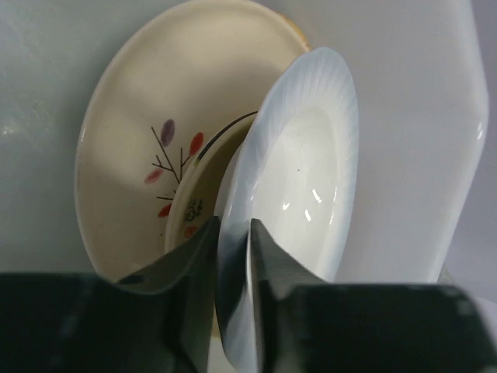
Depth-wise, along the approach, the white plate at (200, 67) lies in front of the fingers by 7.9 cm.
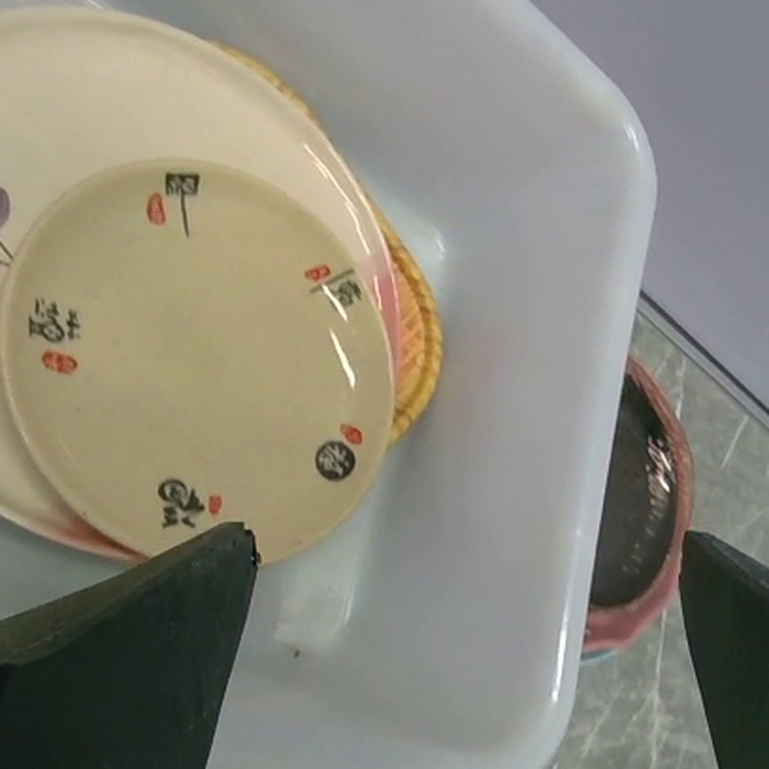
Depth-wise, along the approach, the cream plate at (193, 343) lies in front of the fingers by 13.2 cm.
